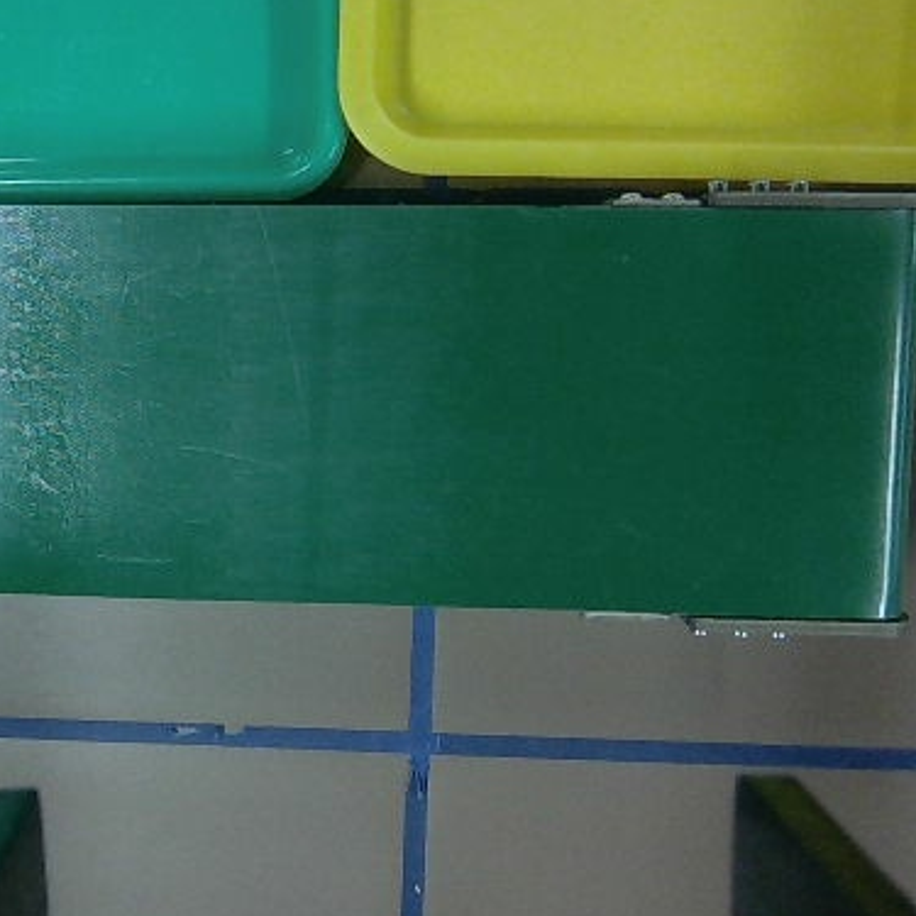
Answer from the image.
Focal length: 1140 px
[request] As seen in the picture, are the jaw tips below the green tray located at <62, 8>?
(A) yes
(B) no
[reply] (A) yes
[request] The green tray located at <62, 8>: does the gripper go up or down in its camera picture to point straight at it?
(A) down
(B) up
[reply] (B) up
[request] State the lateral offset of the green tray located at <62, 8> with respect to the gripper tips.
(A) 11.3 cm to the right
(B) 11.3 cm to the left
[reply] (B) 11.3 cm to the left
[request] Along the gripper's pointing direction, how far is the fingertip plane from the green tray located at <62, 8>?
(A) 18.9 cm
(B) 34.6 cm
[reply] (B) 34.6 cm
